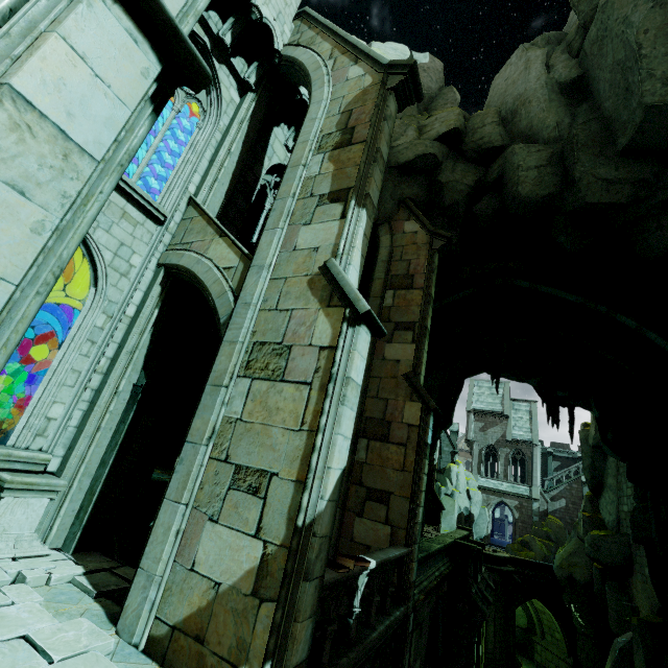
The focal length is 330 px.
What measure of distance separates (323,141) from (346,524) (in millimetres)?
10040

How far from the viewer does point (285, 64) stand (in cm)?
1085

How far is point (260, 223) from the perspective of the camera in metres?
12.2

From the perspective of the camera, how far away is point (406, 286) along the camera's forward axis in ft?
39.6

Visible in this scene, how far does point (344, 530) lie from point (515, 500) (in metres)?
41.1

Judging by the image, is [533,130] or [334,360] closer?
[334,360]

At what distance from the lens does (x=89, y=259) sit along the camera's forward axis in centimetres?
747

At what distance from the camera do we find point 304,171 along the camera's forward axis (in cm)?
745

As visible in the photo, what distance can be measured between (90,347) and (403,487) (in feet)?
28.0

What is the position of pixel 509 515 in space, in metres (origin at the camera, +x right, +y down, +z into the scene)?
(31.84, 32.79, 60.47)

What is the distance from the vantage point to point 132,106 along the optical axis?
6.76 ft

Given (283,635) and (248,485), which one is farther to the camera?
(248,485)

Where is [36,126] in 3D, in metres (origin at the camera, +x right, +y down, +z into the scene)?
(-1.47, -1.02, 1.65)

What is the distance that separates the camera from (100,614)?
191 inches

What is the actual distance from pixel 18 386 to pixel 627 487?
30061mm

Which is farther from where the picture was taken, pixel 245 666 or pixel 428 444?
pixel 428 444

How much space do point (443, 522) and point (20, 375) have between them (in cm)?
3954

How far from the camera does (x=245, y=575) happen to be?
4.21m

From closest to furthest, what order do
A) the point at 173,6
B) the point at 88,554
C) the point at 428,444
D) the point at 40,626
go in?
the point at 173,6
the point at 40,626
the point at 88,554
the point at 428,444

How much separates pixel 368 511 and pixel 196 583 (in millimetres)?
5899

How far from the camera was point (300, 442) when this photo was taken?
15.4 ft

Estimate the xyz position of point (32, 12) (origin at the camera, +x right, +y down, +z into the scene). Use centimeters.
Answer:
(-158, -169, 175)

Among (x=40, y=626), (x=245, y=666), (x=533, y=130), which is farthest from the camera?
(x=533, y=130)
